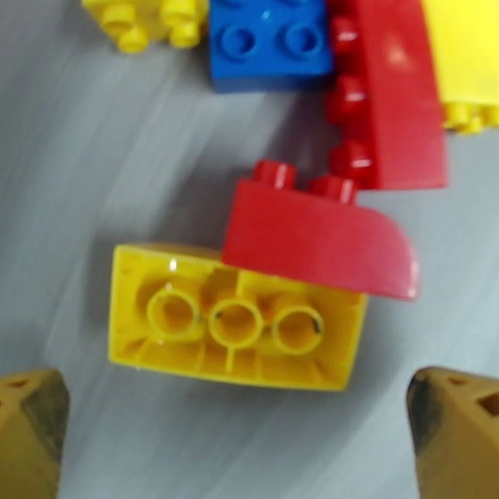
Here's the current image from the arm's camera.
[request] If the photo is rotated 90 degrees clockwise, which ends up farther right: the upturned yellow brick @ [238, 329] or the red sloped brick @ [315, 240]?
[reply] The red sloped brick
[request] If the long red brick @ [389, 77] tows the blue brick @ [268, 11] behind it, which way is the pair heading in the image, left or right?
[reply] Right
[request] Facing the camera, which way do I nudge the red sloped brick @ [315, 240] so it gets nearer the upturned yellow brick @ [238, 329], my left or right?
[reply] Right
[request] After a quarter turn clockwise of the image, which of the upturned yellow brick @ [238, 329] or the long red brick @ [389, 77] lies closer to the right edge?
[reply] The long red brick
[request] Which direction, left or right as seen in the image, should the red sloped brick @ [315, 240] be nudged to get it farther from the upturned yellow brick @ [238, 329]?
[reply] Right
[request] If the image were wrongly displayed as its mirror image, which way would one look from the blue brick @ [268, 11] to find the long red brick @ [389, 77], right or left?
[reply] Left
